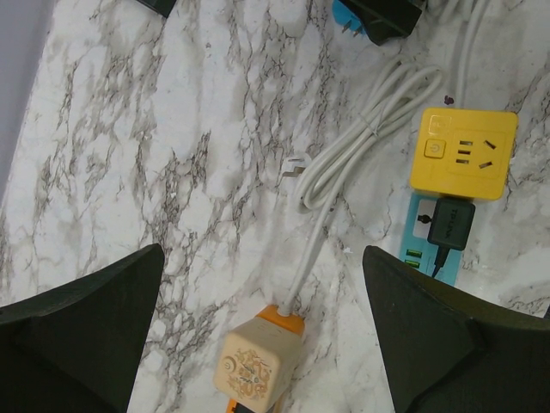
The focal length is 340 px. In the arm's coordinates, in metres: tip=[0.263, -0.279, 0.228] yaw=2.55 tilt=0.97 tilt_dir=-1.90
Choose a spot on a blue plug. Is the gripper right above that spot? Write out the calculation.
Blue plug: pixel (345, 16)
Spot straight below the gripper: (344, 238)
Gap right in the picture: about 0.008 m
Gap up in the picture: about 0.219 m
Picture right, in the arm's axes = (cos(yaw), sin(yaw)) = (cos(2.55), sin(2.55)) = (-0.830, 0.558)
Picture up, in the arm's axes = (-sin(yaw), cos(yaw)) = (-0.558, -0.830)
Move = gap right * picture right + gap up * picture up = 0.008 * (-0.830, 0.558) + 0.219 * (-0.558, -0.830) = (-0.129, -0.177) m
New position = tip + move = (0.263, -0.279) + (-0.129, -0.177) = (0.134, -0.456) m
Length of the move = sqrt((-0.129)^2 + (-0.177)^2) = 0.219 m
Lined up (within 0.02 m)? 0.219 >= 0.02, so no
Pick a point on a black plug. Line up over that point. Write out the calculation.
Black plug: pixel (453, 214)
Spot straight below the gripper: (344, 238)
Gap right in the picture: about 0.093 m
Gap up in the picture: about 0.020 m
Picture right, in the arm's axes = (cos(yaw), sin(yaw)) = (cos(2.55), sin(2.55)) = (-0.830, 0.558)
Picture up, in the arm's axes = (-sin(yaw), cos(yaw)) = (-0.558, -0.830)
Move = gap right * picture right + gap up * picture up = 0.093 * (-0.830, 0.558) + 0.020 * (-0.558, -0.830) = (-0.088, 0.035) m
New position = tip + move = (0.263, -0.279) + (-0.088, 0.035) = (0.175, -0.244) m
Length of the move = sqrt((-0.088)^2 + 0.035^2) = 0.095 m
Lined up before the move (within 0.02 m)? 0.095 >= 0.02, so no
